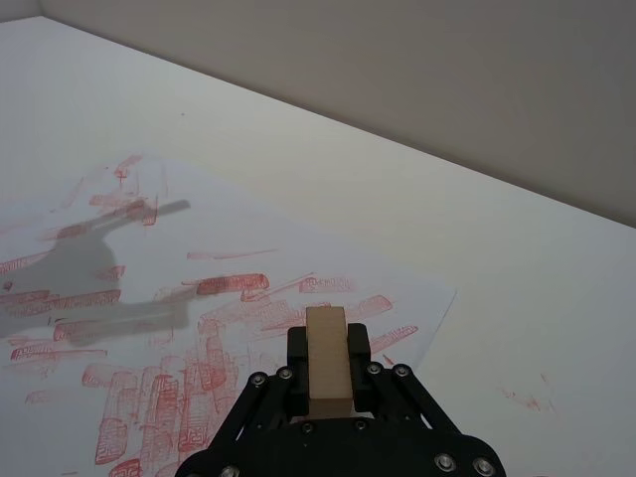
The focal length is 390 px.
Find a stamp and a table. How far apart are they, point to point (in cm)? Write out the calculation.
Stamp: pixel (327, 361), depth ≈ 15.8 cm
Table: pixel (517, 249), depth ≈ 25.6 cm
Offset in the image plane ≈ 13.5 cm
Depth offset = 25.6 - 15.8 = 9.8 cm
Total distance = √(offset in the image plane² + depth offset²) = √(13.5² + 9.8²) = 16.7 cm
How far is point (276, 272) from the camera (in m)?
0.236
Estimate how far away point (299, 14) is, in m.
0.355
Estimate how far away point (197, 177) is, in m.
0.304
